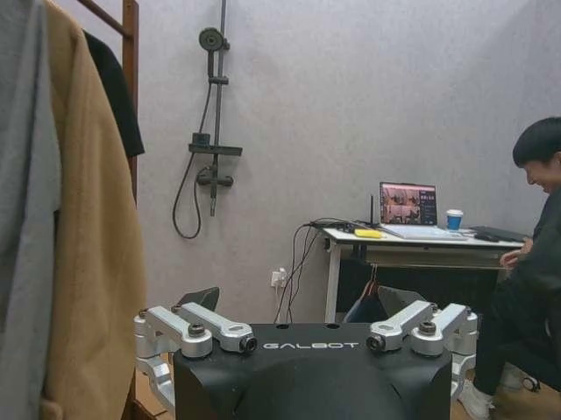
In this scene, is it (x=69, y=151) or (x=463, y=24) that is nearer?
(x=69, y=151)

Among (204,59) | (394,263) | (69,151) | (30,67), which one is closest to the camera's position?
(30,67)

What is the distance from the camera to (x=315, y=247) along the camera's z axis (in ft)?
6.646

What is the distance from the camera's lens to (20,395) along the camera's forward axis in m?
0.407

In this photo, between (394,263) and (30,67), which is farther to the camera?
(394,263)

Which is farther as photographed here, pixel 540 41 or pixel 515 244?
pixel 540 41

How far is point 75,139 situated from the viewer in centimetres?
48.7

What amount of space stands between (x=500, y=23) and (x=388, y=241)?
1572mm

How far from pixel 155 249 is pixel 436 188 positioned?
5.543 feet

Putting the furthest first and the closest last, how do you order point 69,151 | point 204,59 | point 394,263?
point 204,59 > point 394,263 > point 69,151

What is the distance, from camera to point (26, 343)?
411mm

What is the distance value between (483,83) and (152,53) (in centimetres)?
190.6

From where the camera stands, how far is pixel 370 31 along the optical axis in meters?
1.927

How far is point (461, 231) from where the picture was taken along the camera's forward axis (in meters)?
1.905

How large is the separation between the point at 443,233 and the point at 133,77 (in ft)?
5.118

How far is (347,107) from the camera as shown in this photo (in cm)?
196.0

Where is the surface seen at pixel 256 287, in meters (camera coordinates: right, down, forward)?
(-0.144, 0.433, 2.015)

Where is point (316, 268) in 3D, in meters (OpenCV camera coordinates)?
(0.212, 0.325, 2.045)

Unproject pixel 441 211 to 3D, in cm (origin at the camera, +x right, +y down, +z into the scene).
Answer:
(98.4, -1.3, 210.8)

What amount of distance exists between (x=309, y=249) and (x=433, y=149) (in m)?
0.956

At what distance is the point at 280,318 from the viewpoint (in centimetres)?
203.1

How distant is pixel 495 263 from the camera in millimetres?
1643

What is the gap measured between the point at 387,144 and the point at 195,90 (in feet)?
3.692
